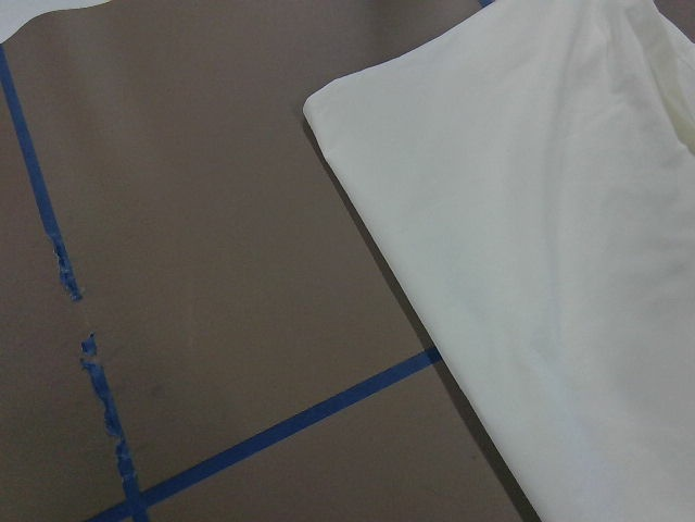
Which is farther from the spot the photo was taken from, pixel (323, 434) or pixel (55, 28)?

Pixel (55, 28)

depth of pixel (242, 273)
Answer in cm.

36.0 cm

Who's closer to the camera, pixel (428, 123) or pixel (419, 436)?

Pixel (419, 436)

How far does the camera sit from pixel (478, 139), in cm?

39.0 cm

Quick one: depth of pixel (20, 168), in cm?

39.5 cm

